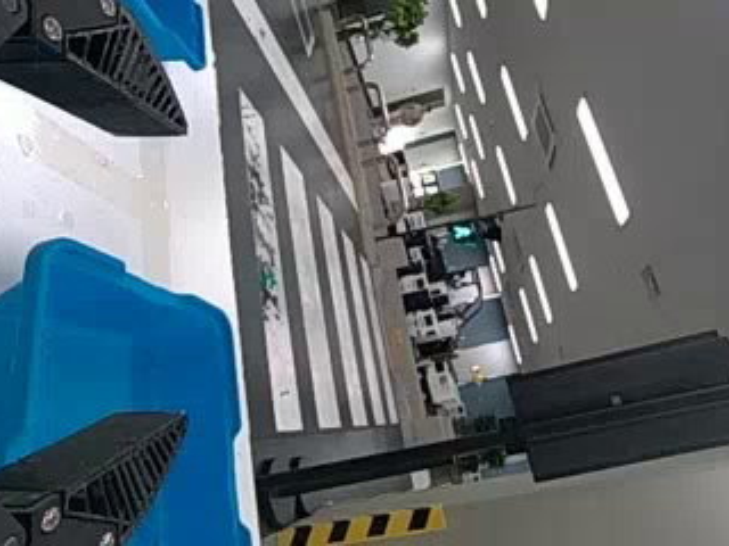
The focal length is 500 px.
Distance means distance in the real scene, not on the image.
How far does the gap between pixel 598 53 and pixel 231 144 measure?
316.2 cm

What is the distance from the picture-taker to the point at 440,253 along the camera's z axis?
26.047 ft

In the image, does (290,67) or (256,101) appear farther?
(290,67)

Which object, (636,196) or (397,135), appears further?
(397,135)

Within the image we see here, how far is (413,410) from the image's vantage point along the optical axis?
7.009 meters

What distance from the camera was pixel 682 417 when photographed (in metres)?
1.492

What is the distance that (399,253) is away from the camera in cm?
747.3

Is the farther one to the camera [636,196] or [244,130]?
[636,196]

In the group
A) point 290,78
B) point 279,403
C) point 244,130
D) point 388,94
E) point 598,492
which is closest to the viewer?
point 598,492

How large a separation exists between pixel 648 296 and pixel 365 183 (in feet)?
13.843

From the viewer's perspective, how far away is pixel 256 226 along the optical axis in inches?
119.08

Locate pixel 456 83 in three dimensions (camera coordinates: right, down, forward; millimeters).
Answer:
(1303, -2692, 6954)

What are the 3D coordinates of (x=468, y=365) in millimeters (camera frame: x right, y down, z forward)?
(1816, 1619, 8675)

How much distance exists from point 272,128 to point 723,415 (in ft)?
11.060

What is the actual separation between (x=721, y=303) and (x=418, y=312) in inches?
221.88

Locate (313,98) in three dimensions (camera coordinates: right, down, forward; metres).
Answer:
(-0.594, -2.020, 5.715)

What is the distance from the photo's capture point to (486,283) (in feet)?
27.775

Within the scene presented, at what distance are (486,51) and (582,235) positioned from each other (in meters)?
2.812

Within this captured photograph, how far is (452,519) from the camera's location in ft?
7.122

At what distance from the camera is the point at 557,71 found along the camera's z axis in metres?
5.104

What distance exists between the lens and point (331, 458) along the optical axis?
3408mm

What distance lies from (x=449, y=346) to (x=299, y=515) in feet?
20.823

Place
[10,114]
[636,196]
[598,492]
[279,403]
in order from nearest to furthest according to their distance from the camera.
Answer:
[10,114], [598,492], [279,403], [636,196]
